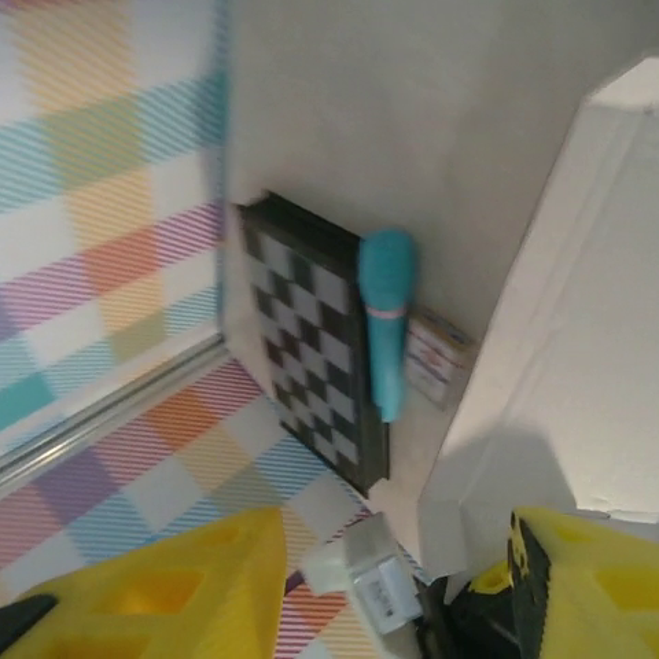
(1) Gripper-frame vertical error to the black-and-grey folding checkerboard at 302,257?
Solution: 89 millimeters down
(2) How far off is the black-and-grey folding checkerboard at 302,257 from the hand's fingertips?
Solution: 434 millimeters
